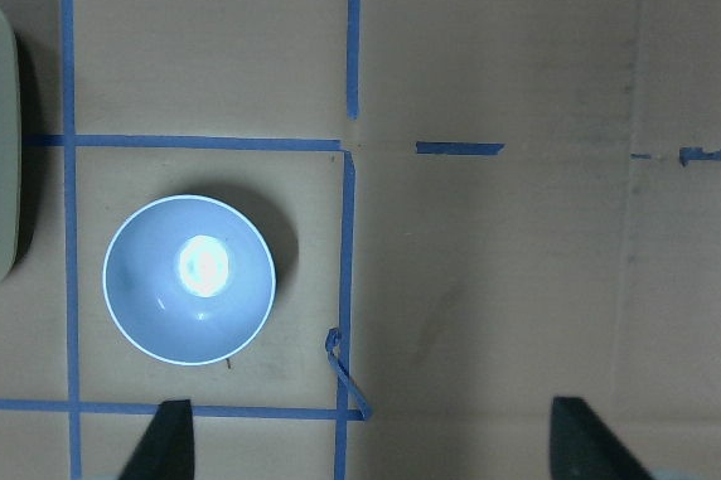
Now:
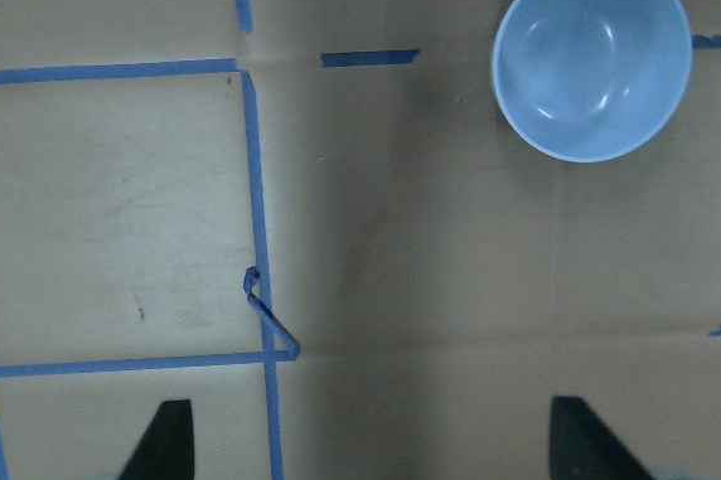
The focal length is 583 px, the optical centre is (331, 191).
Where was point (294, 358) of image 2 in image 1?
[365, 418]
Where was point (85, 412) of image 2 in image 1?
hidden
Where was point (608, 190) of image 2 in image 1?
[668, 284]
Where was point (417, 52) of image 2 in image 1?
[502, 146]
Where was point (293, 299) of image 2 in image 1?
[369, 361]
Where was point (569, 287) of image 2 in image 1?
[628, 372]
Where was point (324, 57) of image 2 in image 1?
[419, 144]
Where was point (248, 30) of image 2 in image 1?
[354, 117]
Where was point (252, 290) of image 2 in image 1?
[333, 350]
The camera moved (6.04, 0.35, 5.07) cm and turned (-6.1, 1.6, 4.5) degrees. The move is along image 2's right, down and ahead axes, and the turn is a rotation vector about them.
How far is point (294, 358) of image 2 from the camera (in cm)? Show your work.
In image 1: (365, 418)
Lens distortion: small
Without the rotation = (365, 418) rotated by (6.1, -1.6, -4.5) degrees = (362, 346)
Parallax in x = 362 − 294 = 68 px
Pixels from centre = 362 − 331 = 31 px
Depth = (focal length × move right − pixels from centre × move ahead) / parallax = (583 × 6.04 − 31 × 5.07) / 68 = (3521.32 − 157.17) / 68 = 3364.15 / 68 = 49.5 cm
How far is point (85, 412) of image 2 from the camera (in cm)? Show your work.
In image 1: hidden, so can't triangulate
Depth by eye ≈ 49.6 cm
